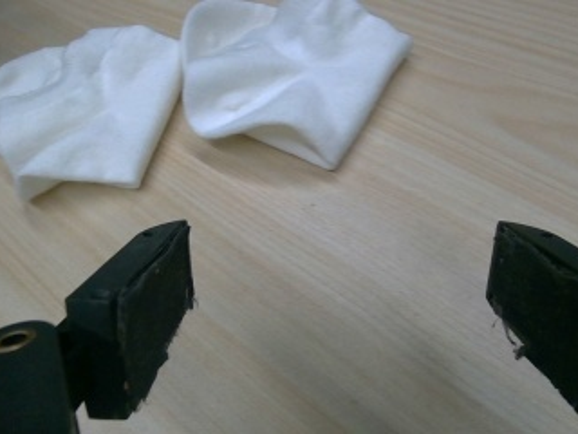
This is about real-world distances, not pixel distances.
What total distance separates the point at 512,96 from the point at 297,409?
157 mm

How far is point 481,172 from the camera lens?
0.499 feet

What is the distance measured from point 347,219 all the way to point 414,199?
2.7cm

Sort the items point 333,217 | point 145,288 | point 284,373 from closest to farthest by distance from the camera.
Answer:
point 145,288, point 284,373, point 333,217

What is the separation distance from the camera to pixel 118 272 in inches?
2.72

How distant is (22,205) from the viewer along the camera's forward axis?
16.9 cm

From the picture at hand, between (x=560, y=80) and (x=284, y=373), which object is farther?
(x=560, y=80)

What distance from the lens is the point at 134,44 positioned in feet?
0.596

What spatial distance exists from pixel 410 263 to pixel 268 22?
0.438ft

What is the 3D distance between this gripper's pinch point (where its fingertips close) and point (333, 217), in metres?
0.038

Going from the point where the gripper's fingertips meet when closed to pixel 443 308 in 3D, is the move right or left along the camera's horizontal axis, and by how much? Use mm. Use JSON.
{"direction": "right", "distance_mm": 38}

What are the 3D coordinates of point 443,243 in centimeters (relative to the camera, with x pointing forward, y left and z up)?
(13.8, -5.5, -0.9)

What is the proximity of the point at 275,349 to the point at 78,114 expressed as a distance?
131 millimetres

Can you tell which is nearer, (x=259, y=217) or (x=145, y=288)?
(x=145, y=288)

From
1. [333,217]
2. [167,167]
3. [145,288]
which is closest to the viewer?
[145,288]

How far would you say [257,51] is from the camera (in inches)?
6.75

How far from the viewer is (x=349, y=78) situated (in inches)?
6.47

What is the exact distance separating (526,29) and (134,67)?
19.2 cm

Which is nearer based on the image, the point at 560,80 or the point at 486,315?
the point at 486,315

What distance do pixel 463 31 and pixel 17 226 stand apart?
0.226 metres

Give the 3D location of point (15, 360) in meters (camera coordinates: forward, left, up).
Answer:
(0.055, 0.038, -0.020)

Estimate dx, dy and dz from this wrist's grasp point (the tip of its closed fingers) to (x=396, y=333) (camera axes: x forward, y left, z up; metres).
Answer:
(0.013, -0.021, -0.029)

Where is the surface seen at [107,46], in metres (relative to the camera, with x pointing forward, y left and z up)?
(0.183, 0.084, 0.079)

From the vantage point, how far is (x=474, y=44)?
0.626 feet

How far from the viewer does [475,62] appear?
184mm

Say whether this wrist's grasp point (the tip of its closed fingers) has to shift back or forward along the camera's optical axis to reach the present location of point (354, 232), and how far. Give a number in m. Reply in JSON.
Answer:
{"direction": "forward", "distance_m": 0.033}

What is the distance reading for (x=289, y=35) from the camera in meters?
0.175
